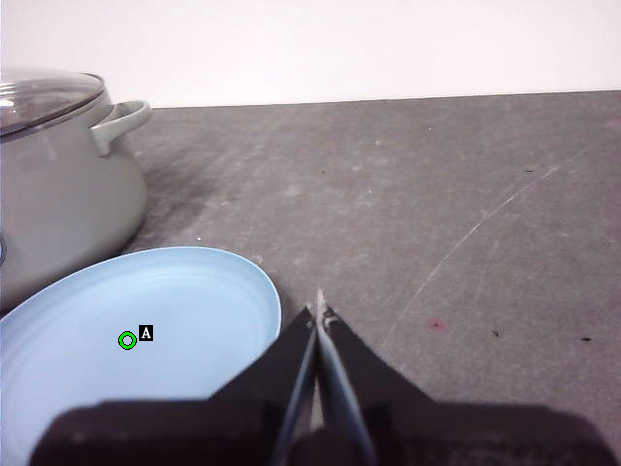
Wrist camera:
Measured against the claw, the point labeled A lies left.
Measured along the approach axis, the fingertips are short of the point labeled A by 14 centimeters.
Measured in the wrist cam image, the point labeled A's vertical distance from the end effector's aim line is 11 centimeters down.
